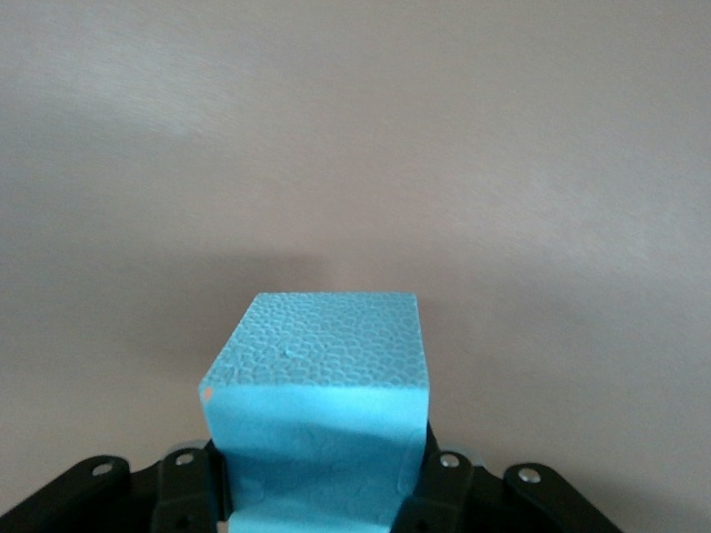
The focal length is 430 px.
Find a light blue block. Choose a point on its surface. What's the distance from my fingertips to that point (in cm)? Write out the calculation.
Where the fingertips would meet: at (331, 433), depth ≈ 16.4 cm
Light blue block: at (314, 393), depth ≈ 10.8 cm
Ahead = object depth - fingertip depth = 10.8 - 16.4 = -5.6 cm
Right of the fingertips ≈ -0.1 cm
Down from the fingertips ≈ -3.2 cm
Total distance = sqrt(ahead^2 + right^2 + down^2) = sqrt((-5.6)^2 + (-0.1)^2 + (-3.2)^2) = 6.5 cm
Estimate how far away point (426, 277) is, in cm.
23.8
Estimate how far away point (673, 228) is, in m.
0.24
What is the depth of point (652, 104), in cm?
22.4
